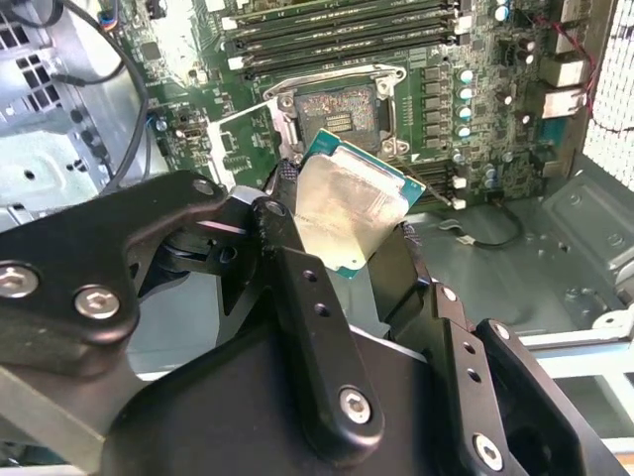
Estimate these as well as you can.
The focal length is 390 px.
Input: What's the distance to point (118, 351) from the camera position in meters? Return JSON.
Output: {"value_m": 0.061}
Input: Work out how far point (369, 58) is from point (459, 393). In meters, please. Return JSON.
Output: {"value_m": 0.246}
Input: Seen from the camera, which is farther off, point (369, 58) or point (323, 195)? Return JSON.
Output: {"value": "point (369, 58)"}
Input: Compute the depth of point (254, 200) in camera coordinates. In meters, please. Return JSON.
Output: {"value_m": 0.118}
Input: distance from camera to point (459, 393) in meters? Return JSON.
Output: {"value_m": 0.076}
